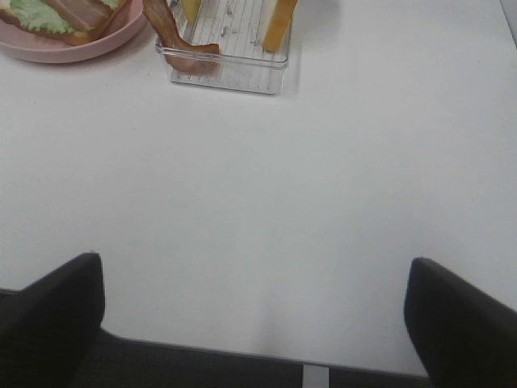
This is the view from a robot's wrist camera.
<question>Tell me the along-axis distance from the gripper's tips to the bacon strip at (85, 15). No need to be exact. Spell it out.</question>
<answer>three hundred seventy-two millimetres</answer>
<question>The pink plate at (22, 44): offset from the fingertips, in the hand frame? No need to be exact. Spell it out.</question>
<answer>left by two hundred forty-seven millimetres, up by fifty-one millimetres and forward by three hundred sixty-five millimetres</answer>
<question>Say whether the arm needs to shift left or right to align with the bacon strip at (85, 15).</question>
<answer>left</answer>
<question>State the up/down offset of the bacon strip at (85, 15) from the gripper's pointing line in the tool frame. No need to be exact. Spell it out.</question>
<answer>up by eighty millimetres</answer>
